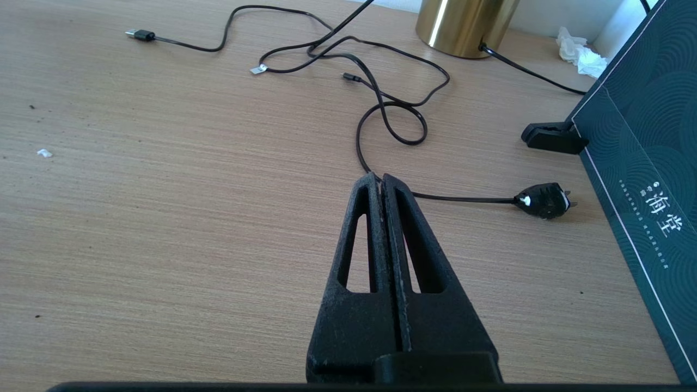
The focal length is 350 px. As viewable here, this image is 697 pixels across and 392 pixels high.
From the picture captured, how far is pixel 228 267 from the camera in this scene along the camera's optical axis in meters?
0.249

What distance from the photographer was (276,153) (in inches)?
12.64

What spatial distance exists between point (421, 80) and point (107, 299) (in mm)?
374

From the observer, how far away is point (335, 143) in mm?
339

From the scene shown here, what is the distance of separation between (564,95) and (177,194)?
1.511 feet

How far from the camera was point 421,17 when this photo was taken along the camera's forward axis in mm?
471

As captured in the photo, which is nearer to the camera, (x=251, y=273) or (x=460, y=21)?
(x=251, y=273)

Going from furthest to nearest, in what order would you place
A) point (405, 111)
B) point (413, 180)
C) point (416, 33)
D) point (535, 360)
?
point (416, 33) > point (405, 111) > point (413, 180) > point (535, 360)

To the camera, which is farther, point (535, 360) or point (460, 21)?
point (460, 21)

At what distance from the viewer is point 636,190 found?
0.301m

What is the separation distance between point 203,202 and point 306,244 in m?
0.089

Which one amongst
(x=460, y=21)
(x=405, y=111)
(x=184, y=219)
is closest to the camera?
(x=184, y=219)

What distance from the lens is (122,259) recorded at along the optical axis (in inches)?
9.52

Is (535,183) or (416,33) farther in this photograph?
(416,33)

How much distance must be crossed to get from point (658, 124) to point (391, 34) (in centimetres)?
32.0

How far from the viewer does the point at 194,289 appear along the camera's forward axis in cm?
23.6

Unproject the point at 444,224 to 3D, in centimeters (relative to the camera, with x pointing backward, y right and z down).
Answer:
(-29.7, 8.1, 2.5)

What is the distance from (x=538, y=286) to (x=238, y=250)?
0.759 ft

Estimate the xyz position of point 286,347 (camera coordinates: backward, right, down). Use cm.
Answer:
(-22.1, -3.8, 9.5)

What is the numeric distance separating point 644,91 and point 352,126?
26.0 centimetres

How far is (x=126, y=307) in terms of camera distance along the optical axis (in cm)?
22.3

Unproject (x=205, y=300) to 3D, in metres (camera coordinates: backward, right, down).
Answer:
(-0.232, -0.094, 0.069)

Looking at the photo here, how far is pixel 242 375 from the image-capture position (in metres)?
0.208
